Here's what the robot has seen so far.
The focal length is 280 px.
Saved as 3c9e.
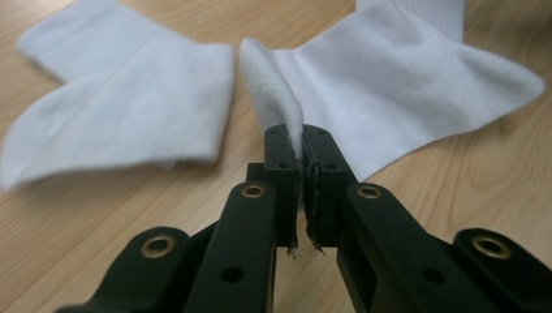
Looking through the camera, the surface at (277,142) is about 10.0 cm away.
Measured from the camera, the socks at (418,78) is 15.3 cm away.
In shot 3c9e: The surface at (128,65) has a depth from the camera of 17.2 cm.
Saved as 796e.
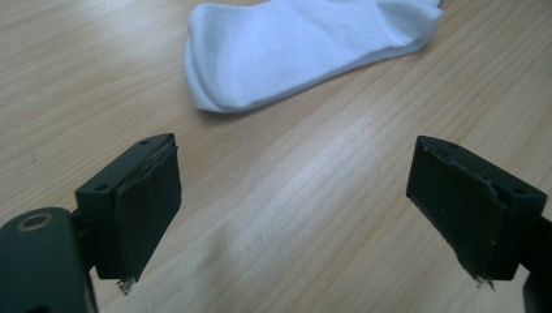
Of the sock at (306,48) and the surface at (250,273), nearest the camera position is the surface at (250,273).
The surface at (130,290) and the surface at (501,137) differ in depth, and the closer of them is the surface at (130,290).
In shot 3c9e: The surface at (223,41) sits 19.5 cm from the camera.
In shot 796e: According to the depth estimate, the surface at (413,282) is 13.0 cm from the camera.
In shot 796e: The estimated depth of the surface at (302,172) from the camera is 15.5 cm.
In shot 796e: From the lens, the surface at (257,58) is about 18.6 cm away.
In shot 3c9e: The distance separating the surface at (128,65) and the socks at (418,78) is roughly 17.0 cm.
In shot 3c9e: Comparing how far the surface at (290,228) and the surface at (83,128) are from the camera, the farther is the surface at (83,128).
